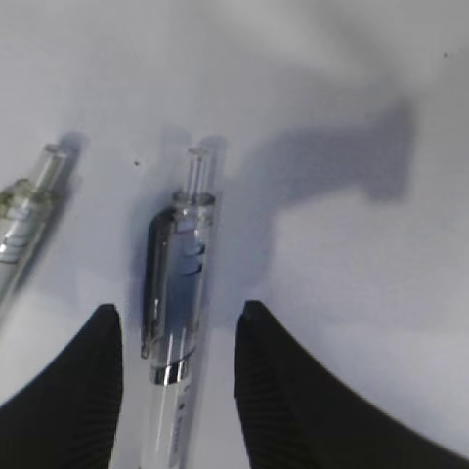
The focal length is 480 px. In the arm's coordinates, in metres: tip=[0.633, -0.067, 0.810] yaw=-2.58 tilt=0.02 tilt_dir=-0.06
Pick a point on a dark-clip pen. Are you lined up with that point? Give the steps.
Dark-clip pen: at (176, 304)
Where the gripper would land: (174, 311)
Gap right in the picture: about 0.000 m
Gap up in the picture: about 0.002 m
Picture right, in the arm's axes = (cos(yaw), sin(yaw)) = (cos(-2.58), sin(-2.58)) = (-0.846, -0.533)
Picture up, in the arm's axes = (-sin(yaw), cos(yaw)) = (0.533, -0.846)
Move = gap right * picture right + gap up * picture up = 0.000 * (-0.846, -0.533) + 0.002 * (0.533, -0.846) = (0.001, -0.002) m
Goal = tip + move = (0.633, -0.067) + (0.001, -0.002) = (0.634, -0.069) m
Distance to move = sqrt(0.001^2 + (-0.002)^2) = 0.002 m
Lined up (within 0.02 m)? 0.002 < 0.02, so yes
